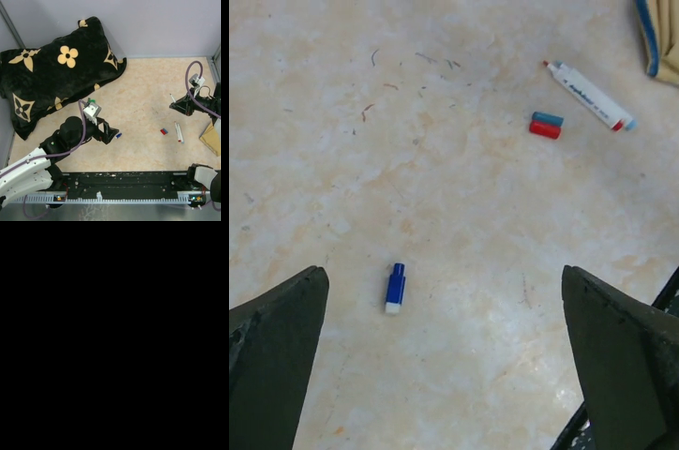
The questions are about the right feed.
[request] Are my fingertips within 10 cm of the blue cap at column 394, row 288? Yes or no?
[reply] No
